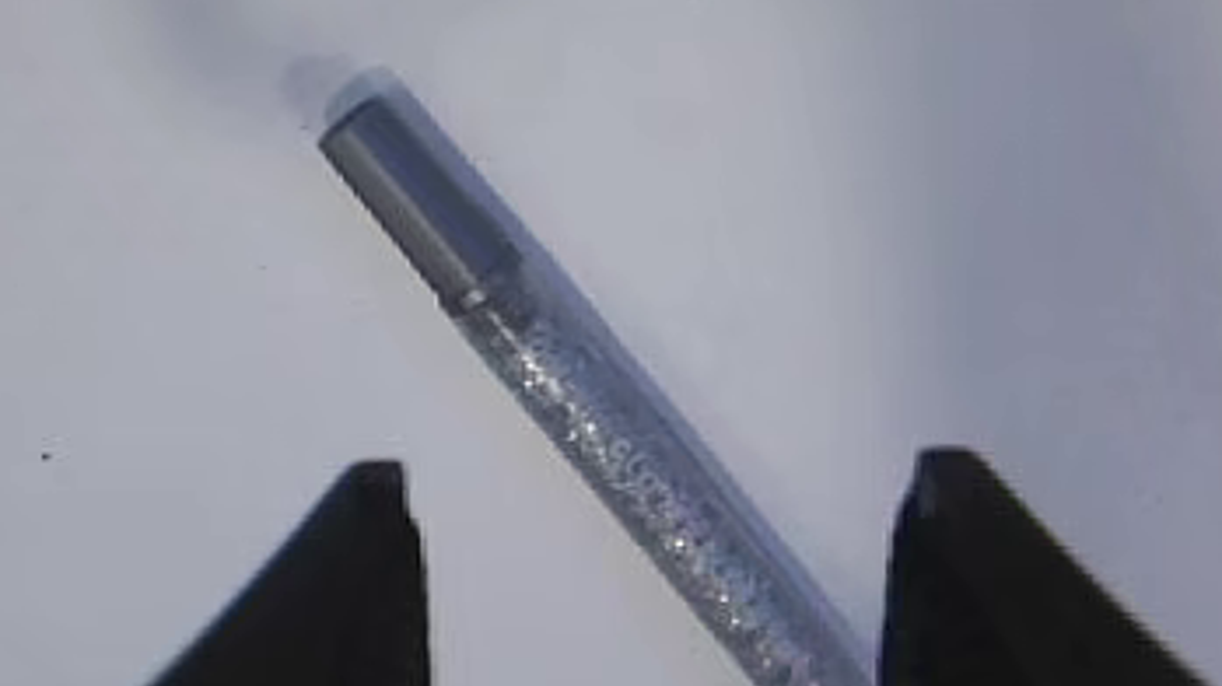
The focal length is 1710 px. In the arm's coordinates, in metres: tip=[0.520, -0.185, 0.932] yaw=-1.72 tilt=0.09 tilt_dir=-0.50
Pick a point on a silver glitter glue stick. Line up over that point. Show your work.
Silver glitter glue stick: at (505, 299)
Going straight down, the gripper lands at: (604, 1)
Gap right in the image ≈ -0.015 m
Gap up in the image ≈ -0.041 m
Image right, in the arm's axes = (cos(yaw), sin(yaw)) = (cos(-1.72), sin(-1.72)) = (-0.149, -0.989)
Image up, in the arm's axes = (-sin(yaw), cos(yaw)) = (0.989, -0.149)
Move = gap right · image right + gap up · image up = -0.015 · (-0.149, -0.989) + (-0.041) · (0.989, -0.149) = (-0.038, 0.021) m
New position = tip + move = (0.520, -0.185) + (-0.038, 0.021) = (0.482, -0.164) m
Length of the move = √((-0.038)² + 0.021²) = 0.043 m
Lined up already (within 0.02 m)? 0.043 ≥ 0.02, so no
